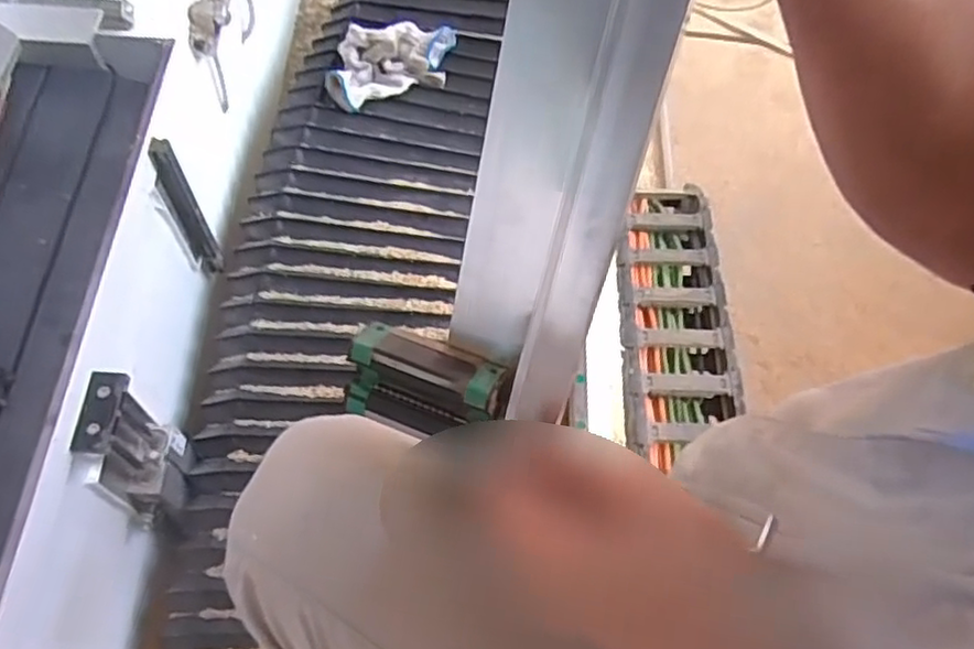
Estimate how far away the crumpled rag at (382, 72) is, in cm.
95.1
